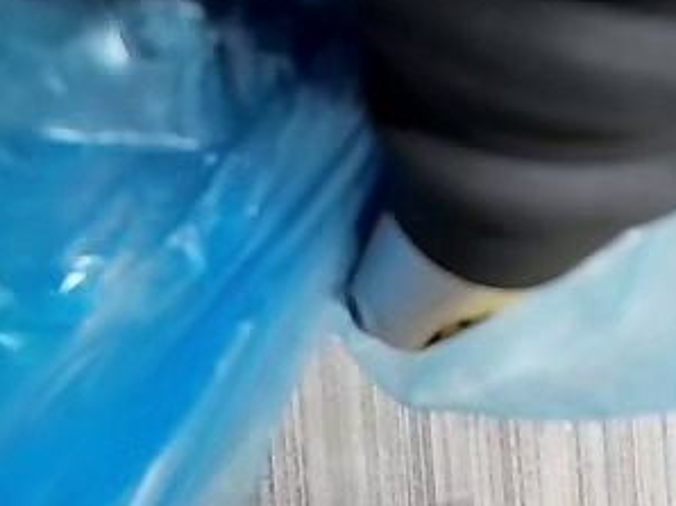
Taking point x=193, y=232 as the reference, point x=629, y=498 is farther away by 0.82 metres.
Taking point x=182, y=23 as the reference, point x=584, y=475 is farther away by 0.79 metres.
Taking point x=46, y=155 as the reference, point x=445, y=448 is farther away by 0.69 metres.
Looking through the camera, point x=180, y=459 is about 0.09 metres away.
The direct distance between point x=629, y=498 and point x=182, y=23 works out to 0.97 metres.
